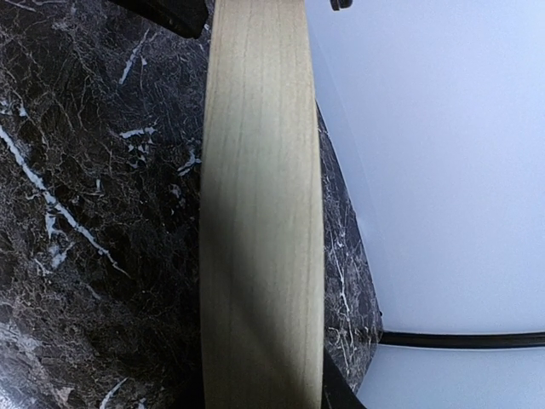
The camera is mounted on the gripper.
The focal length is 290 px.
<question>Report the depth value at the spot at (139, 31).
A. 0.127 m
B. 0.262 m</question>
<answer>B</answer>
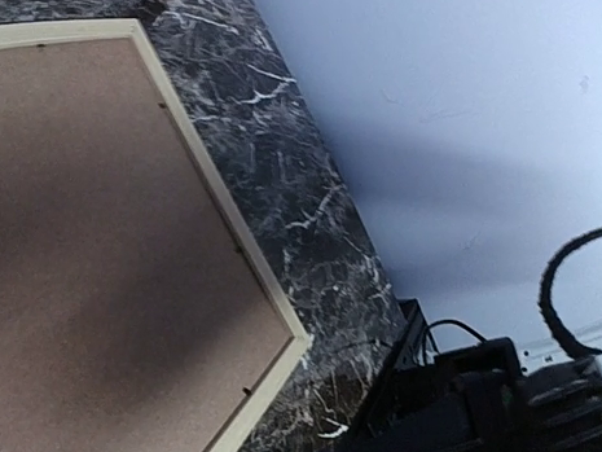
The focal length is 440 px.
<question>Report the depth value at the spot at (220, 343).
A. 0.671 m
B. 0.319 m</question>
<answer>B</answer>
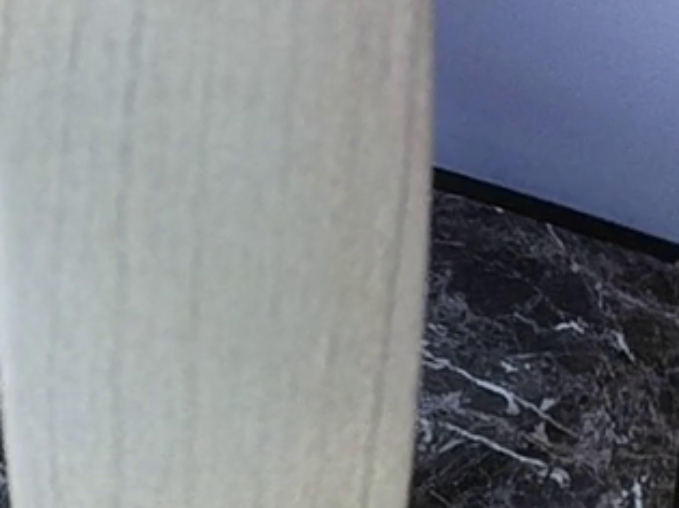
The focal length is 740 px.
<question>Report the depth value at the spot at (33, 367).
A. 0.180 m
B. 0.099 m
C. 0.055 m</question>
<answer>C</answer>
